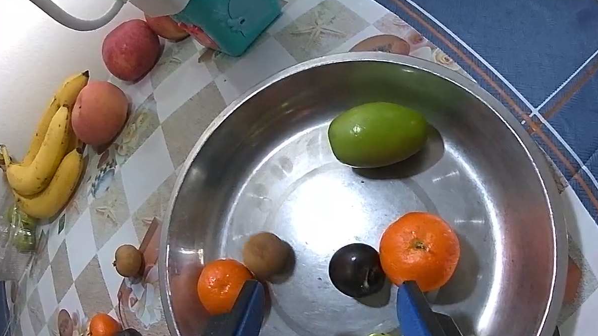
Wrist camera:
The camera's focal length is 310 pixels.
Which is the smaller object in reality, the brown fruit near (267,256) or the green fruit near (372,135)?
The brown fruit.
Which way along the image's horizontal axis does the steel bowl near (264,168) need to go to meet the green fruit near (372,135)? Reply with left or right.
Right.
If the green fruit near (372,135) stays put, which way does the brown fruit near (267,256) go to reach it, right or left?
Right.
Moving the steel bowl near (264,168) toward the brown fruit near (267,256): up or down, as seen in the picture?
Down.
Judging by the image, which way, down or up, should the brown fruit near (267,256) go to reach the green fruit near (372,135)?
Up.
